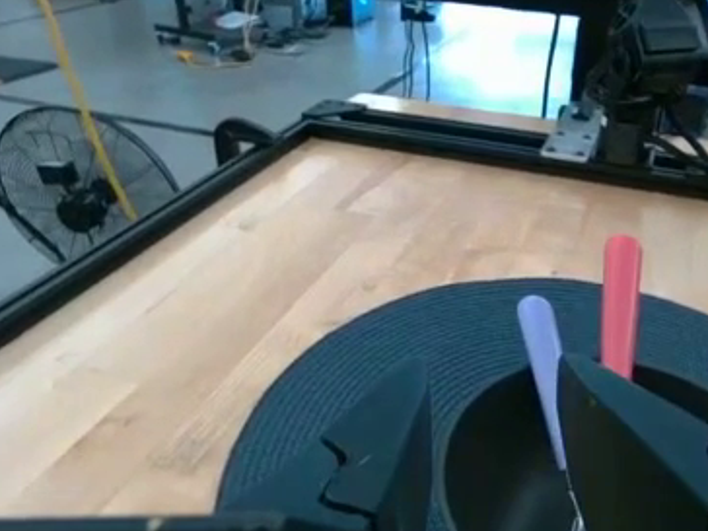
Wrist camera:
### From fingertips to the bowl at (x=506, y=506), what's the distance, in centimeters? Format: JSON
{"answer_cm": 20.6}

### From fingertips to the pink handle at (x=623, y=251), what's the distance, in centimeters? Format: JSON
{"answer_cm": 22.0}

